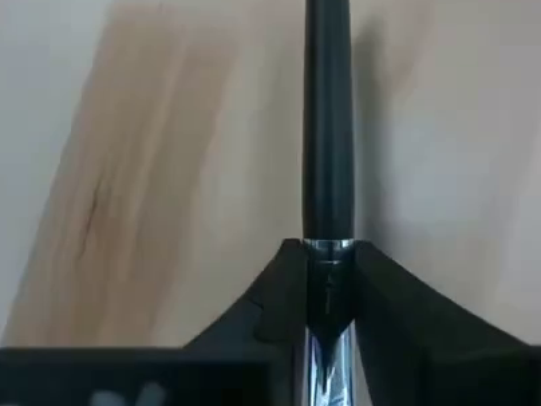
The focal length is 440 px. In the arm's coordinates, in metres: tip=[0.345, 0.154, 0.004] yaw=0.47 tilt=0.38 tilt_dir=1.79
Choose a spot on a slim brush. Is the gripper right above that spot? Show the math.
Slim brush: pixel (327, 98)
Spot straight below the gripper: (319, 247)
Gap right in the image ~ -0.003 m
Gap up in the image ~ 0.038 m
Image right, in the arm's axes = (cos(yaw), sin(yaw)) = (cos(0.47), sin(0.47)) = (0.892, 0.453)
Image up, in the arm's axes = (-sin(yaw), cos(yaw)) = (-0.453, 0.892)
Move = gap right * image right + gap up * image up = -0.003 * (0.892, 0.453) + 0.038 * (-0.453, 0.892) = (-0.020, 0.033) m
Goal = tip + move = (0.345, 0.154) + (-0.020, 0.033) = (0.325, 0.187) m
Length of the move = sqrt((-0.020)**2 + 0.033**2) = 0.039 m
Lined up (within 0.02 m)? 0.039 >= 0.02, so no
